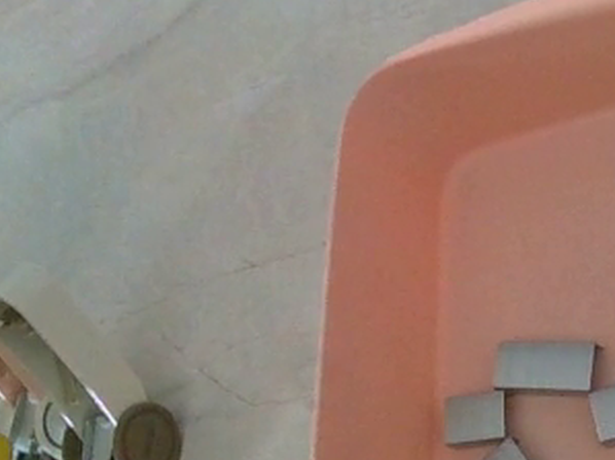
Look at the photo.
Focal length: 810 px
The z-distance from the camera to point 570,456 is 18.4 cm.
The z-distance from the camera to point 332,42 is 31.0 cm.
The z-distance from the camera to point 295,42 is 32.5 cm.
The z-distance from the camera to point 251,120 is 32.1 cm.
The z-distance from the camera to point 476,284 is 22.2 cm.
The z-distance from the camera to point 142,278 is 32.2 cm.
